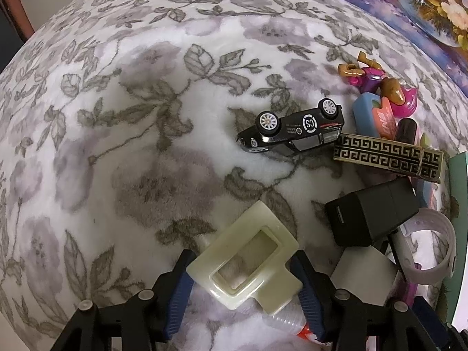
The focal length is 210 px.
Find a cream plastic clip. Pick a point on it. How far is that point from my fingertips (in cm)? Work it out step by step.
Where the fingertips would meet: pixel (241, 255), depth ≈ 13.1 cm
Cream plastic clip: pixel (272, 284), depth ≈ 9.8 cm
Forward = object depth - fingertip depth = 9.8 - 13.1 = -3.3 cm
Right of the fingertips ≈ 1.5 cm
Down from the fingertips ≈ 0.7 cm
Straight-line distance = √(forward² + right² + down²) = √((-3.3)² + 1.5² + 0.7²) = 3.7 cm
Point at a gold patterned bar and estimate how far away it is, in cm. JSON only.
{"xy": [398, 157], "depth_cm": 10.4}
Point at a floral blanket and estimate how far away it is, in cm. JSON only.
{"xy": [107, 163], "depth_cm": 13.0}
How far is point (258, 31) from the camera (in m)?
0.17
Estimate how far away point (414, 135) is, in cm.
11.3
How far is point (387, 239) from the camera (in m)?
0.11
